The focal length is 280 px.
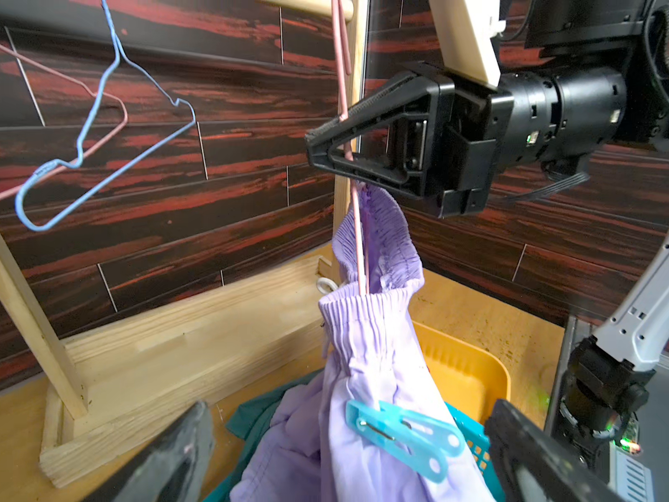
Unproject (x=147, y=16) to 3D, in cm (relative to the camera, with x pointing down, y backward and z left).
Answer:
(-35.9, -47.6, 30.5)

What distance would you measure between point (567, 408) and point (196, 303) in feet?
2.337

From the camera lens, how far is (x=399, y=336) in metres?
0.165

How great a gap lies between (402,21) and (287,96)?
0.357 meters

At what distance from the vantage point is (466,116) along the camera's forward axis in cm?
14.6

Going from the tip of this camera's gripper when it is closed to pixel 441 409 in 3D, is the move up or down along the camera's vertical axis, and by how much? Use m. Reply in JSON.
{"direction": "down", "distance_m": 0.029}

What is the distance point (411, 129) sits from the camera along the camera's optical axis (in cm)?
16.1

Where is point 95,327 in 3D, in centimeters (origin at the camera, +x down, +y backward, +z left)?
(14.1, -57.0, 47.0)

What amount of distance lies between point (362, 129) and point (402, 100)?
25 millimetres

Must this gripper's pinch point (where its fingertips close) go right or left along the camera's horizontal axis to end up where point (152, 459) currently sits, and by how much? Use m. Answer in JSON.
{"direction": "left", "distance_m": 0.052}

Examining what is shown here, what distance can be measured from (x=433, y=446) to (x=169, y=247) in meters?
0.649

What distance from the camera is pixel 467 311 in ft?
2.267

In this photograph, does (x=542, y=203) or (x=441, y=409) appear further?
(x=542, y=203)

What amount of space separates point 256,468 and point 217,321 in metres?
0.424

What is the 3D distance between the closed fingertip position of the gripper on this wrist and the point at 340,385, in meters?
0.063

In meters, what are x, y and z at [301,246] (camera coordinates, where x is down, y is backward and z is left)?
(-0.013, -0.952, 0.107)

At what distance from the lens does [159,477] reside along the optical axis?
80mm

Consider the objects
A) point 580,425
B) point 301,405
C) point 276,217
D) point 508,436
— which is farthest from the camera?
point 276,217

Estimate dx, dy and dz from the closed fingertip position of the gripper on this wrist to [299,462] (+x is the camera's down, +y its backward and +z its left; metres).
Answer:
(0.116, -0.142, 0.033)

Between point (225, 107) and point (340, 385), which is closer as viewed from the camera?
point (340, 385)

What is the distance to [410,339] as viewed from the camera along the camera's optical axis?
0.173 m

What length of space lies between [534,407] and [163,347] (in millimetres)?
691

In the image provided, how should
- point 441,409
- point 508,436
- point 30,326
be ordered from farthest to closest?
point 30,326 > point 441,409 > point 508,436

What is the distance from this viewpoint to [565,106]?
6.17 inches

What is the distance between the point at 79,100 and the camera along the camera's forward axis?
0.450 metres

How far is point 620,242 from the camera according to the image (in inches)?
22.57

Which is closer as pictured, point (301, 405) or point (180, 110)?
point (301, 405)
